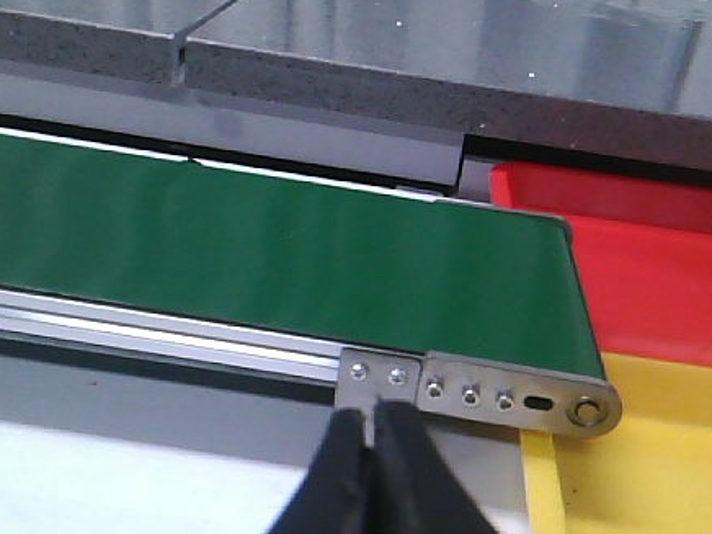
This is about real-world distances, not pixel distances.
pixel (335, 149) / pixel (69, 533) distance: 39.1 cm
pixel (200, 358)–pixel (510, 71) distance: 39.8 cm
foreground pick, pixel (510, 71) vs pixel (89, 458): Pixel (89, 458)
nearest pick (pixel (663, 196), pixel (200, 358)): Pixel (200, 358)
depth margin pixel (335, 149) over pixel (337, 471): 54.8 cm
